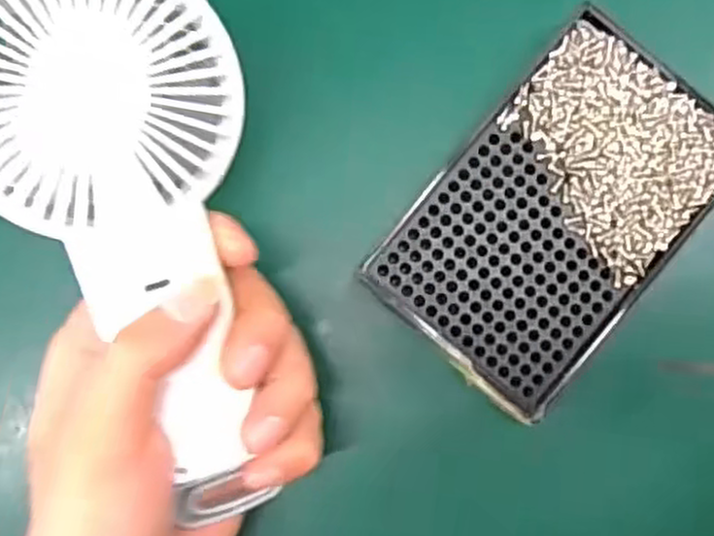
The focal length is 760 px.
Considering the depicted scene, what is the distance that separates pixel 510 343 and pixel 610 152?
8.2cm

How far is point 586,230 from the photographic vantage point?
289mm

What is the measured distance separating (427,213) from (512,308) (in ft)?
0.161

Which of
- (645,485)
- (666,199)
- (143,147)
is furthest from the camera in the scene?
(645,485)

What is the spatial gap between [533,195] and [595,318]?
2.08 inches

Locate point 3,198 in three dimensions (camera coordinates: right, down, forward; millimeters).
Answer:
(-107, -21, 240)

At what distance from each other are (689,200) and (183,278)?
7.40 inches

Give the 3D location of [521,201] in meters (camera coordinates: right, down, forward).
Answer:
(0.064, -0.026, 0.292)

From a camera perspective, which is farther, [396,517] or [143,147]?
[396,517]

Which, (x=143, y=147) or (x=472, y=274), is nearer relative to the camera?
(x=143, y=147)

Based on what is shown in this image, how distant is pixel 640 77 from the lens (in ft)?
0.939

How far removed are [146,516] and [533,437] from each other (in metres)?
0.172

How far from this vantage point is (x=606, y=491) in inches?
12.66

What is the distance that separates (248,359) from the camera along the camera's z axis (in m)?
0.236

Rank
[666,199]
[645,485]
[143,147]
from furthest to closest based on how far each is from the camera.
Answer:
[645,485], [666,199], [143,147]

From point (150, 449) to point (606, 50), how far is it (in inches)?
8.53

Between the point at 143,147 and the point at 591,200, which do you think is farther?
the point at 591,200

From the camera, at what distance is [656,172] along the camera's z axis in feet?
0.931

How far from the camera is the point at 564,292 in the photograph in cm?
28.9

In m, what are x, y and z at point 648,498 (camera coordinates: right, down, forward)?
(0.126, 0.099, 0.318)

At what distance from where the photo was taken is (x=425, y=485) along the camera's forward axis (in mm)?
328

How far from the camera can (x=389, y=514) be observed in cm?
32.5

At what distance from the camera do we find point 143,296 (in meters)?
0.227
